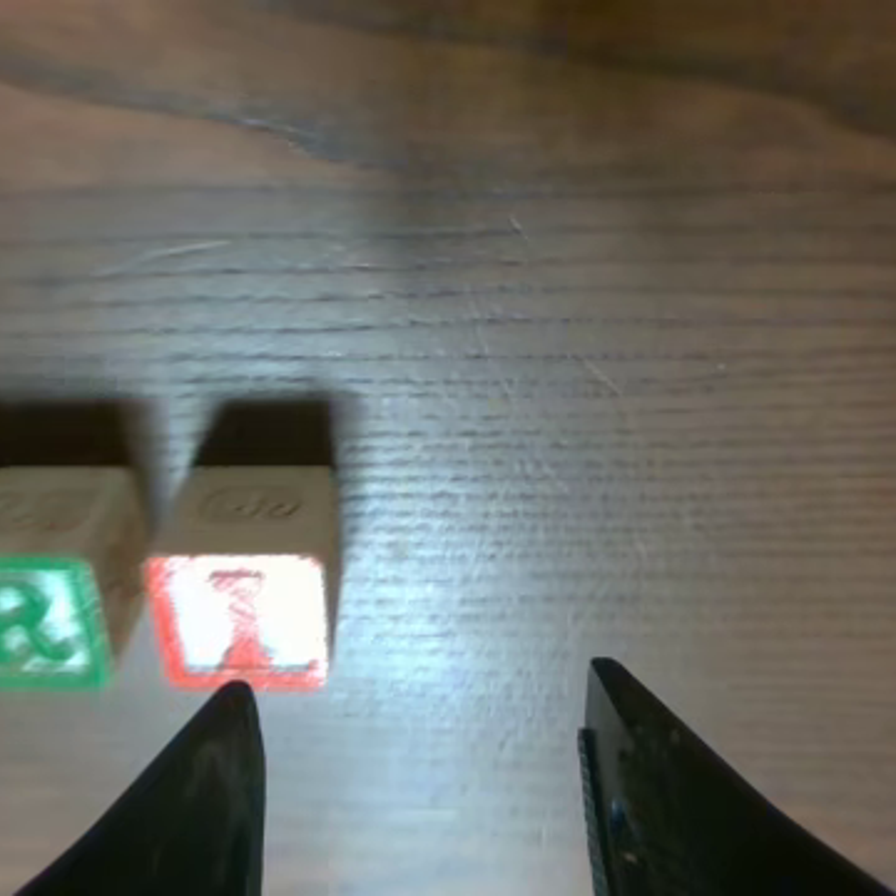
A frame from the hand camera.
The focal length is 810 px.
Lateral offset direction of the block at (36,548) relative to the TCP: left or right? left
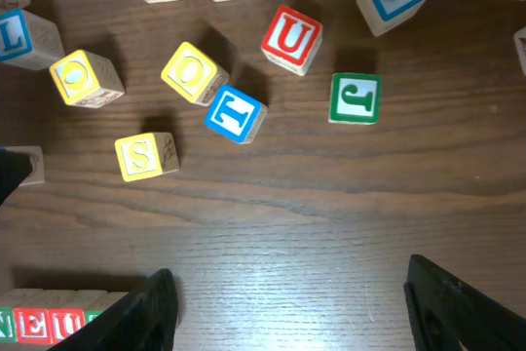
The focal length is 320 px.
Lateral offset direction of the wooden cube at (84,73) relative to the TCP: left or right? left
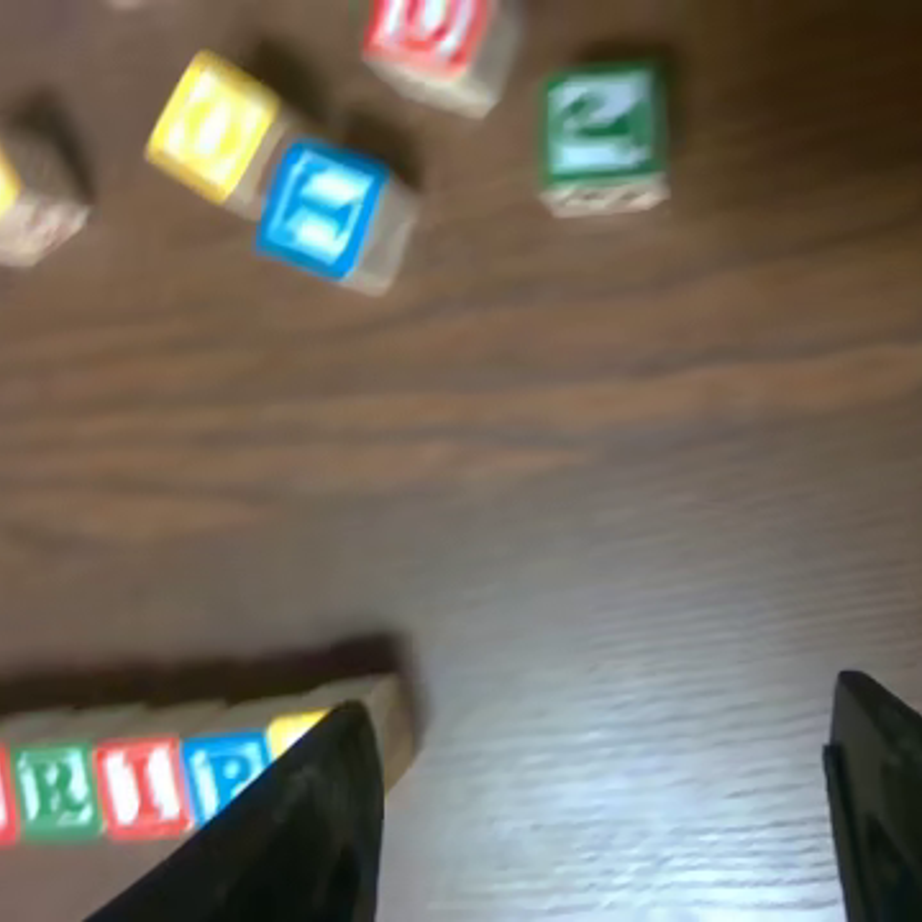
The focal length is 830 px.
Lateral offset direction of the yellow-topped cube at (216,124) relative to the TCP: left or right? left
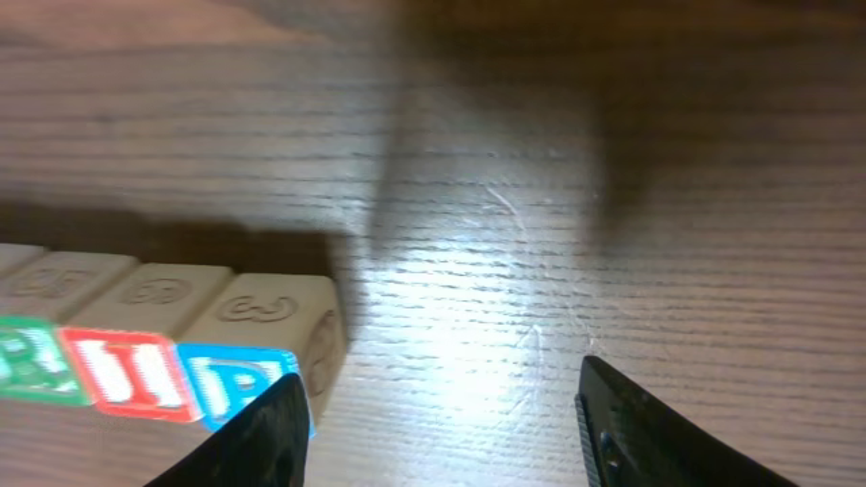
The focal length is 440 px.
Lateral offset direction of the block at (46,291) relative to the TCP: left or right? left
